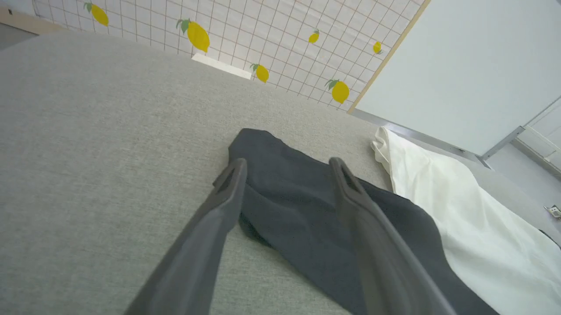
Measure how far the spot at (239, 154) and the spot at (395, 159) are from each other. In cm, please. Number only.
21
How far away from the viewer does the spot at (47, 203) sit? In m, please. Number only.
0.13
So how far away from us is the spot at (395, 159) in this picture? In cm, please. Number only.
29
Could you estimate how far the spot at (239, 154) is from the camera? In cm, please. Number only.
21
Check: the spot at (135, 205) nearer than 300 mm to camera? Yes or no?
Yes
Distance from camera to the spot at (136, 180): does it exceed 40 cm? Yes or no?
No
